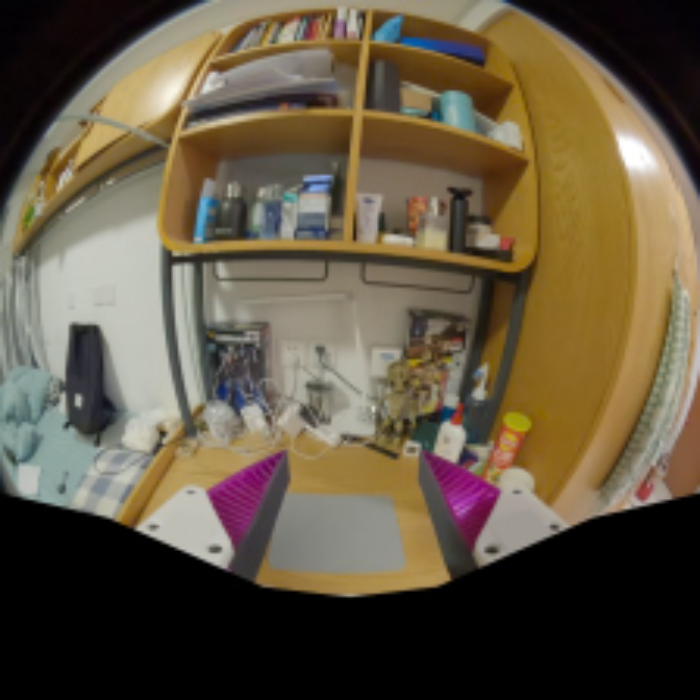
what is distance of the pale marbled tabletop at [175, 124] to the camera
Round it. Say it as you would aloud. not visible
Estimate the camera's range to the worktop at [351, 473]. A rough figure will do. Say it as you would aloud. six hundred fifty-five millimetres
How far back from the lens is point [507, 335]? A rough figure will do. Say it as you would aloud. six hundred twenty millimetres
Which one is deeper in the image, point [389, 167] or point [223, 398]? point [223, 398]
